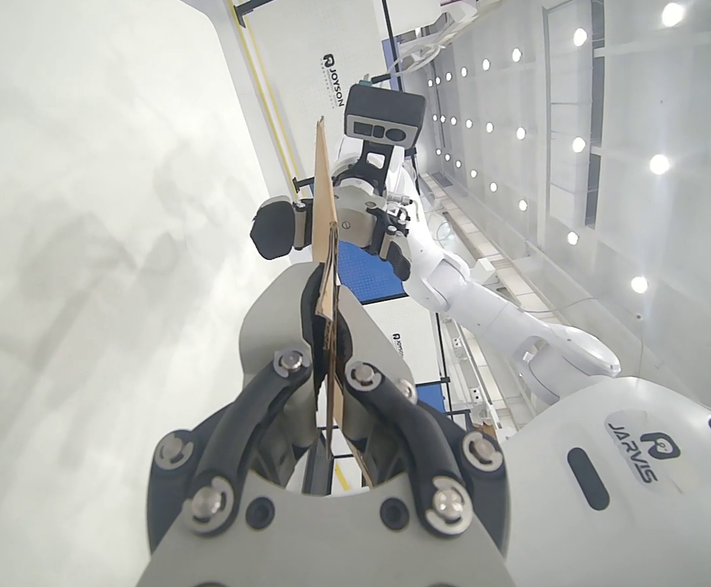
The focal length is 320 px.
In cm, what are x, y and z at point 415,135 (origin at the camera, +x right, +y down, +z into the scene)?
(5.1, -13.6, 27.1)

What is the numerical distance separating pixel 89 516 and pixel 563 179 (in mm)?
5928

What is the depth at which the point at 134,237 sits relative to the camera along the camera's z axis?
27.7 cm

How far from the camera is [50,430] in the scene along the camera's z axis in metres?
0.176

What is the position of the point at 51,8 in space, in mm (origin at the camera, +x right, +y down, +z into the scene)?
(-245, -232, 208)

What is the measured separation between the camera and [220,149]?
1.551ft

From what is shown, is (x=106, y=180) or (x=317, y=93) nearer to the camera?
(x=106, y=180)

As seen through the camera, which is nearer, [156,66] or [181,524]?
[181,524]

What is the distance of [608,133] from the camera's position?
150.83 inches

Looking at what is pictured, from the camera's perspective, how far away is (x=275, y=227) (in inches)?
11.17

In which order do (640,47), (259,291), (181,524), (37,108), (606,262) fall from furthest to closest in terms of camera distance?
(606,262) > (640,47) > (259,291) > (37,108) > (181,524)

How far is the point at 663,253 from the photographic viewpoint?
353.1 cm

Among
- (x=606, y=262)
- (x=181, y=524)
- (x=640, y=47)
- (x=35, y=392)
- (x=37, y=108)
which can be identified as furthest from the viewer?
(x=606, y=262)

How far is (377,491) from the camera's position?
6.2cm

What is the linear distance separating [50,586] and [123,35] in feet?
1.545

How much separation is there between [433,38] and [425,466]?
7241 mm

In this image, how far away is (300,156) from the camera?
9.451 ft

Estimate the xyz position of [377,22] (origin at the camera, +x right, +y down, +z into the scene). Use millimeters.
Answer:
(177, -2066, 2316)

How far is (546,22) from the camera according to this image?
13.807 ft

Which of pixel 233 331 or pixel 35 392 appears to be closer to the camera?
pixel 35 392

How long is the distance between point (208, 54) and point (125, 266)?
0.426 m

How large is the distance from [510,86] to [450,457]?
6791mm

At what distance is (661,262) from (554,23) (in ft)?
11.193
